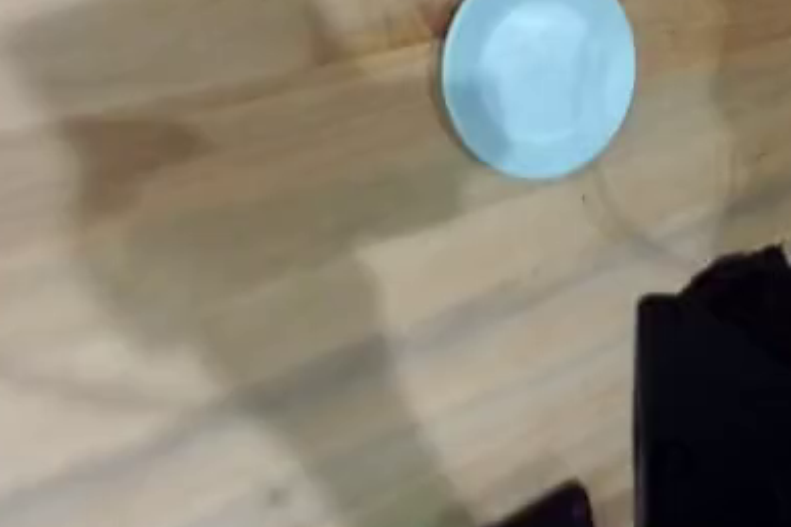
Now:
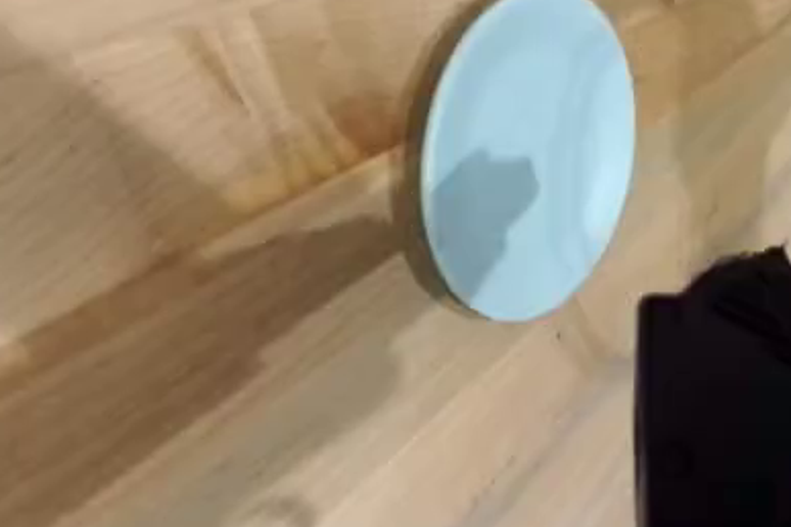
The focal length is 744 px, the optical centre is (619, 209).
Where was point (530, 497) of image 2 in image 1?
[552, 304]
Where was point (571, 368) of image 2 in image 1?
[595, 226]
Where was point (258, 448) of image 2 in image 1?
[362, 178]
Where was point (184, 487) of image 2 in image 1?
[322, 181]
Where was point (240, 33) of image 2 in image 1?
out of view
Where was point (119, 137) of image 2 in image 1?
out of view
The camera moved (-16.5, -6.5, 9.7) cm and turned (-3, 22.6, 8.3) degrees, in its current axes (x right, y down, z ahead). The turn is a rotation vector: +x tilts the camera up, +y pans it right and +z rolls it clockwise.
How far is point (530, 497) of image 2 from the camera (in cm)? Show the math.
In image 1: (552, 304)
Lens distortion: small
Corrected for the turn = (552, 304) rotated by (3, -22.6, -8.3) degrees = (244, 306)
Disparity in x = 244 - 530 = -286 px
Pixels from centre = 244 - 619 = -375 px
Depth = (focal length * move right - pixels from centre * move ahead) / disparity = (744 * (-16.5) - (-375) * 9.7) / (-286) = (-12276 - (-3637.5)) / (-286) = -8638.5 / (-286) = 30.2 cm
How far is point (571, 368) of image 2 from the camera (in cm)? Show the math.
In image 1: (595, 226)
Lens distortion: small
Corrected for the turn = (595, 226) rotated by (3, -22.6, -8.3) degrees = (282, 213)
Disparity in x = 282 - 571 = -289 px
Pixels from centre = 282 - 619 = -337 px
Depth = (focal length * move right - pixels from centre * move ahead) / disparity = (744 * (-16.5) - (-337) * 9.7) / (-289) = (-12276 - (-3268.9)) / (-289) = -9007.1 / (-289) = 31.2 cm
